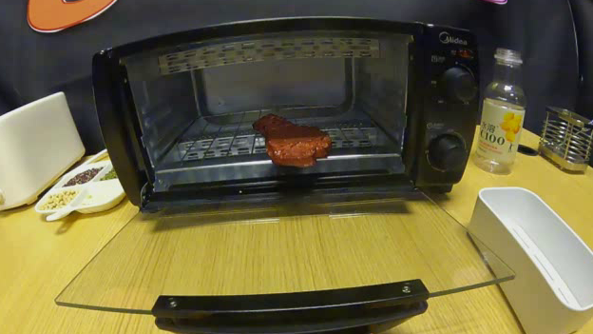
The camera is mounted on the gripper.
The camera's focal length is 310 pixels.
Prompt: Looking at this photo, what's the depth of the surface at <460, 74>?
Response: 22 cm

Prompt: What's the distance to the surface at <466, 96> from the camera position?
Response: 23 cm

Prompt: The surface at <153, 245> and the surface at <124, 35>: which is further from the camera?
Response: The surface at <124, 35>

Prompt: Need depth of the surface at <461, 56> from the camera.
Response: 22 cm

Prompt: Please tell me the depth of the surface at <473, 70> as seen from the camera.
Response: 22 cm

Prompt: Camera-to-surface at <118, 127> range?
Response: 24 cm

